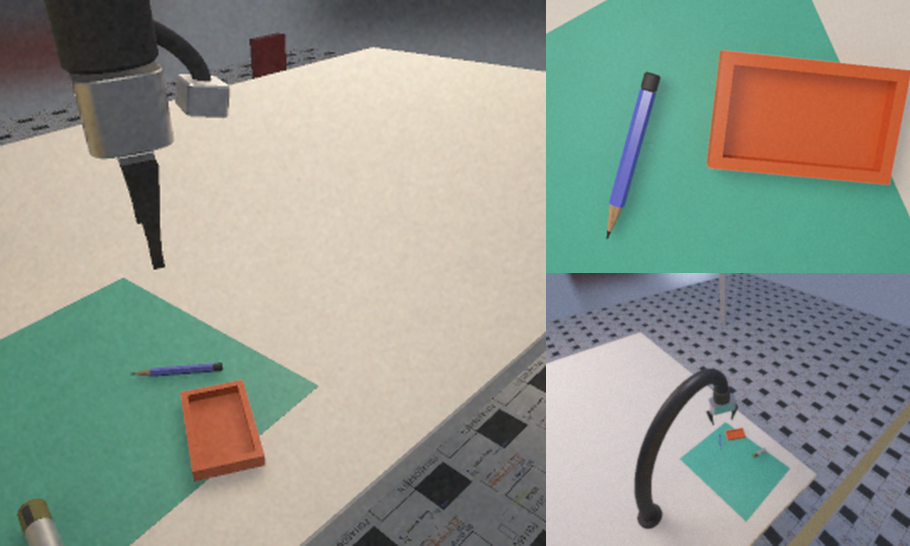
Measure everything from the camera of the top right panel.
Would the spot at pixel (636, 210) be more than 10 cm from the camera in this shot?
Yep
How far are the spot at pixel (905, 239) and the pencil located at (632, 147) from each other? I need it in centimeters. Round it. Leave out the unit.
16
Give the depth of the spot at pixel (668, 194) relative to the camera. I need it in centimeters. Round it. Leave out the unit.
26
